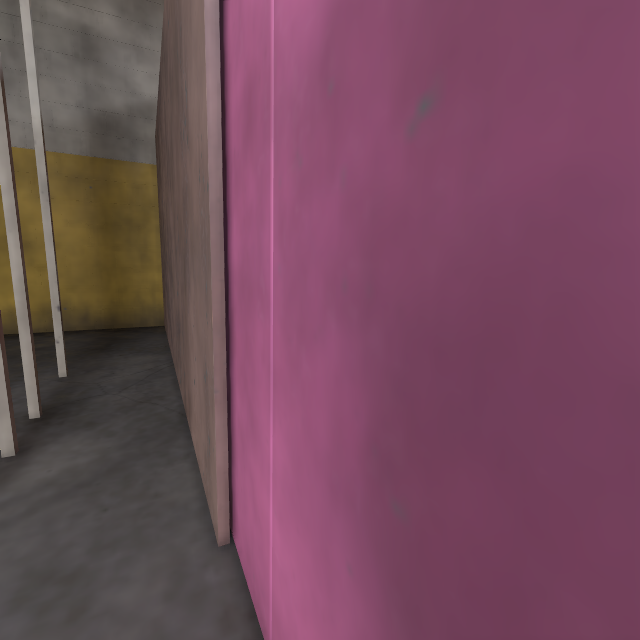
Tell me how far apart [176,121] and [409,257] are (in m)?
1.446

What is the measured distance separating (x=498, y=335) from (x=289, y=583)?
0.535m

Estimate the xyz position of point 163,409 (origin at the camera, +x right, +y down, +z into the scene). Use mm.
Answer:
(-760, 435, 1717)

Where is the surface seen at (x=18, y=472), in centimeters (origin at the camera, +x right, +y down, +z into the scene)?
(-102.3, 51.8, 120.0)

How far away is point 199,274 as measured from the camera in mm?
973

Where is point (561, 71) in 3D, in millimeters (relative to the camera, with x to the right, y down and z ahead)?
(106, -109, 154)

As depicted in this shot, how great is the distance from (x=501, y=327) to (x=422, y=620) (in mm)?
227

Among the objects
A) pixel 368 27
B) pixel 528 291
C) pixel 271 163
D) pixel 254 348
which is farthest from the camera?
pixel 254 348

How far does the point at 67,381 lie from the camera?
80.82 inches

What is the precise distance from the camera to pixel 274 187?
50.0 cm

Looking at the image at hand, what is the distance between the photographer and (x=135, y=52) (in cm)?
322.9

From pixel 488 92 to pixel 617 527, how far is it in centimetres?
21.2

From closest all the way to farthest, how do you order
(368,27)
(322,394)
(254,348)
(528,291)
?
(528,291)
(368,27)
(322,394)
(254,348)

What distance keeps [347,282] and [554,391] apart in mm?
198

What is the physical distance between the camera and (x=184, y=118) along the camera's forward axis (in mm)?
1106

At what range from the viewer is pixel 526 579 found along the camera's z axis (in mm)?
182

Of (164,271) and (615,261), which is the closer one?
(615,261)

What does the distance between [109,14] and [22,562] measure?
13.547ft

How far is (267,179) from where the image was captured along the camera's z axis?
526 millimetres

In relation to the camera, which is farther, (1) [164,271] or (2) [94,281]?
(2) [94,281]

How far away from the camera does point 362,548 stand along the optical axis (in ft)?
1.084

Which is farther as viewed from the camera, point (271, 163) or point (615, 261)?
point (271, 163)

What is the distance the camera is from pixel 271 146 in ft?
1.662
